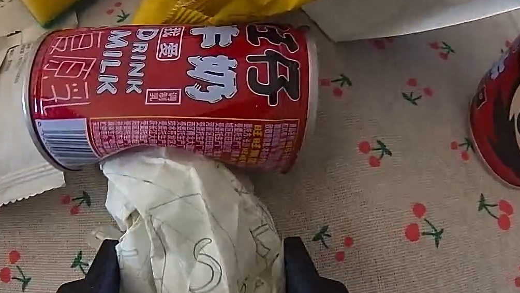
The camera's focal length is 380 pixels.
**Question:** From where this photo was taken, how far away is the red can at (233, 95)?
**Answer:** ~0.09 metres.

**Question:** How much is the width of the red can at (233, 95)?
**Answer:** ~0.03 metres.

